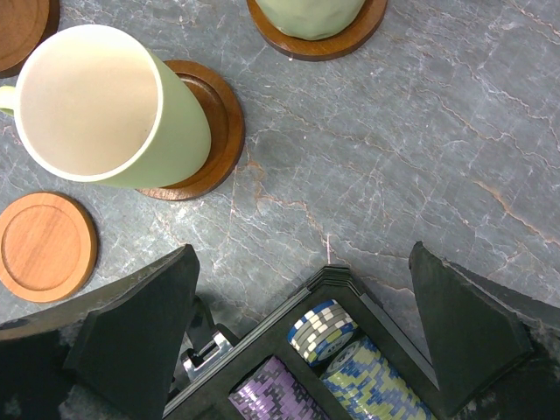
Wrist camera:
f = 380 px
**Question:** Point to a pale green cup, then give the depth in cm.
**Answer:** (104, 105), 25.1 centimetres

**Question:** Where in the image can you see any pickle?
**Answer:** I can't find the pickle in this picture.

